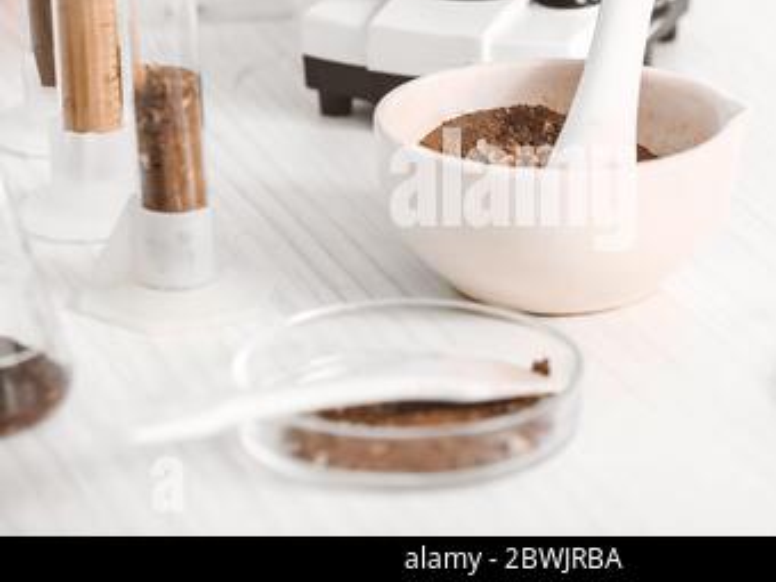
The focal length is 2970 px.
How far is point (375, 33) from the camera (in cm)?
107.0
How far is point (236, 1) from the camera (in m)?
1.209
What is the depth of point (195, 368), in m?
0.900
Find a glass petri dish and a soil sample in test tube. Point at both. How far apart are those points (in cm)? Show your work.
Glass petri dish: pixel (389, 345), depth ≈ 90.7 cm
Soil sample in test tube: pixel (90, 46), depth ≈ 98.3 cm
Gap in the image plane ≈ 14.0 cm
Depth gap = 98.3 - 90.7 = 7.6 cm
Distance = √(gap in the image plane² + depth gap²) = √(14.0² + 7.6²) = 15.9 cm
